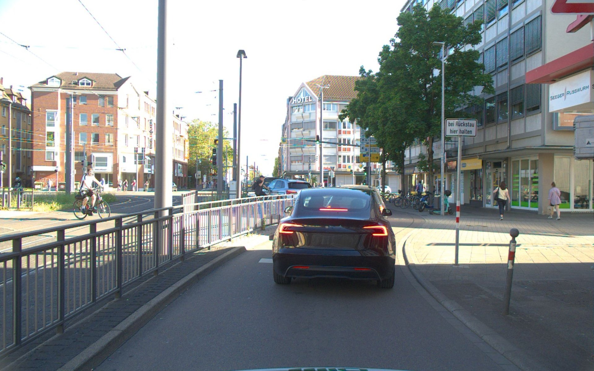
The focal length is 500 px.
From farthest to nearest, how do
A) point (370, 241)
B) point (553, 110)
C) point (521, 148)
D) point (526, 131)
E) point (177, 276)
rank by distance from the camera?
point (526, 131), point (521, 148), point (553, 110), point (177, 276), point (370, 241)

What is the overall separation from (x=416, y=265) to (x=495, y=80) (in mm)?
25546

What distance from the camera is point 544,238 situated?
1442cm

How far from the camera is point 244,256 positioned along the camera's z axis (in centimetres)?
1031

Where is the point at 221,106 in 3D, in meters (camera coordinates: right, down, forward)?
(-4.17, -3.75, 25.94)

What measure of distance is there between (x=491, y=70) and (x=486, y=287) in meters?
27.8

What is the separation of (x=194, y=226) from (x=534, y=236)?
1067 centimetres

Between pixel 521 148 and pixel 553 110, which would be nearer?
pixel 553 110

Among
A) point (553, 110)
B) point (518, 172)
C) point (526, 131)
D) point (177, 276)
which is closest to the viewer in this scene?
point (177, 276)

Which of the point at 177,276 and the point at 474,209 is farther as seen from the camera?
the point at 474,209

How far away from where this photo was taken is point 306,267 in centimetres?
687

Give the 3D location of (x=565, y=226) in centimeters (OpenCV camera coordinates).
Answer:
(1036, 165, 1967)

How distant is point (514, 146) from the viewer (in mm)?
29114

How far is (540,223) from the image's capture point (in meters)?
20.4

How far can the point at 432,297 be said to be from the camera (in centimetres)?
696

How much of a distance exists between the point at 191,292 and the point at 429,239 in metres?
8.55

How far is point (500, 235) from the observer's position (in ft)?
49.8

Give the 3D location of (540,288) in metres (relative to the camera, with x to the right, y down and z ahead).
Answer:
(3.45, 1.46, 7.22)

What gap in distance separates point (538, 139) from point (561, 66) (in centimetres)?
1963

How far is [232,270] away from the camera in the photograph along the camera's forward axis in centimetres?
863

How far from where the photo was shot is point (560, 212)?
2307cm

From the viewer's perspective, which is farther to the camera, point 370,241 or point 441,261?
point 441,261

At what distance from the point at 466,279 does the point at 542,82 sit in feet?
13.6
